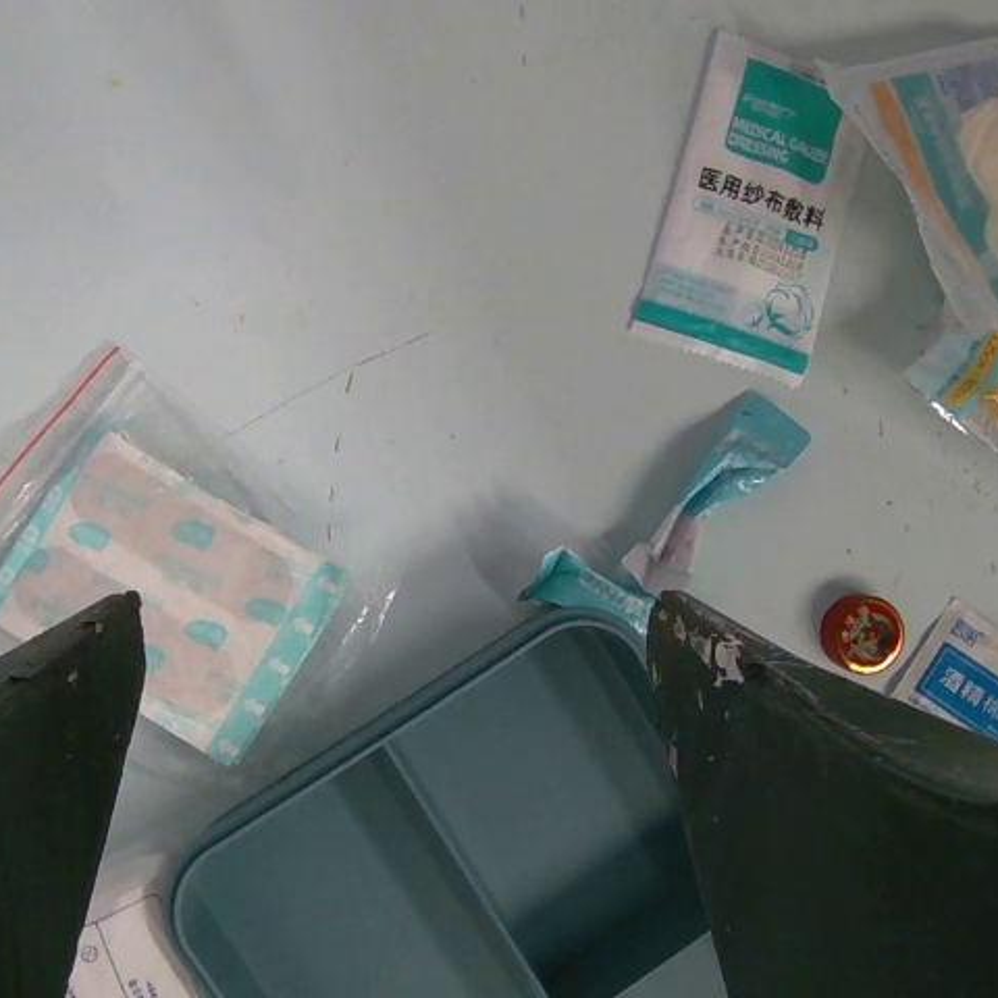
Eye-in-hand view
If the camera pans steadily, which direction, left or right, makes the small red tin at (861,624) drop out of view soonest? Answer in JSON. -> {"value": "left"}
If this photo were rotated a quarter turn anticlockwise, which part would the gauze packet at (745,208) end up in, bottom or top? Answer in JSON. -> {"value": "top"}
